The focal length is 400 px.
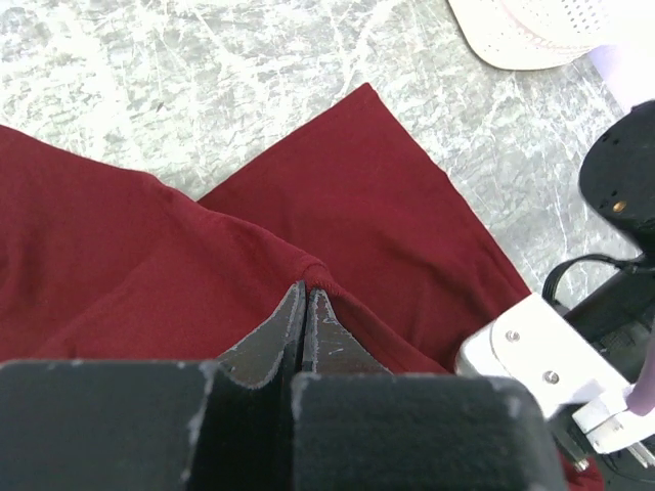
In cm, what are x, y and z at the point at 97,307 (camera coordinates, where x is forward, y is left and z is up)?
(28.6, 16.4, -4.3)

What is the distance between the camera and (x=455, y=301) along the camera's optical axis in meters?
0.394

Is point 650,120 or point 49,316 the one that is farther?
point 49,316

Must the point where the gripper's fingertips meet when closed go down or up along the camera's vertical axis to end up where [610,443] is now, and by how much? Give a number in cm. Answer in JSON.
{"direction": "down", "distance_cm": 5.0}

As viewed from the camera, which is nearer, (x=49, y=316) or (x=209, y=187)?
(x=49, y=316)

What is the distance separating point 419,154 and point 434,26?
0.633ft

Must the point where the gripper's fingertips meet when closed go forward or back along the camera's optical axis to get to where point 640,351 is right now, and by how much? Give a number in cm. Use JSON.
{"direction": "forward", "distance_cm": 4.1}

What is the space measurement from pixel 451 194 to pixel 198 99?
27.0cm

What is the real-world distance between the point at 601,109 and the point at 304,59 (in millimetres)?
437

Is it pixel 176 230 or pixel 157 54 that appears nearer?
pixel 176 230

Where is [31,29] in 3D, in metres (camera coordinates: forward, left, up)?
(0.334, 0.248, 0.184)

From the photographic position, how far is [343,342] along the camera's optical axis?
3.59 inches

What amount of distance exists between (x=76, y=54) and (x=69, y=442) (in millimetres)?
409

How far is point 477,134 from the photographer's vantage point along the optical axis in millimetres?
468

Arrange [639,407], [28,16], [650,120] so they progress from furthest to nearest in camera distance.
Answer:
[28,16], [650,120], [639,407]

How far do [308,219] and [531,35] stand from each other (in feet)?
1.096

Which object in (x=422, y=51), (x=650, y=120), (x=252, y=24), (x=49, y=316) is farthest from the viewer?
(x=422, y=51)

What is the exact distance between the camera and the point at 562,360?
6.08 inches

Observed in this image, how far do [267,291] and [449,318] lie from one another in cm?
19.2

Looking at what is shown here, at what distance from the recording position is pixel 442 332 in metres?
0.380

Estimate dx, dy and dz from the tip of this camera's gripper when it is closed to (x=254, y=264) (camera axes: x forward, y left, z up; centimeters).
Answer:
(14.1, 4.6, 0.6)

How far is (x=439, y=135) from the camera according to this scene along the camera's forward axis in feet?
1.470

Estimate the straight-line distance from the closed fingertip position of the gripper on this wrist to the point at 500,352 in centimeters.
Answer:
8.1

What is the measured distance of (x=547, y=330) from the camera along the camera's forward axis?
0.528 feet

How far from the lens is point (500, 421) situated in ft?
0.101

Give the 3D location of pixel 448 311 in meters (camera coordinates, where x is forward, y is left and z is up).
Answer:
(0.388, -0.119, -0.062)

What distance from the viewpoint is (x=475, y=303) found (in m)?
0.397
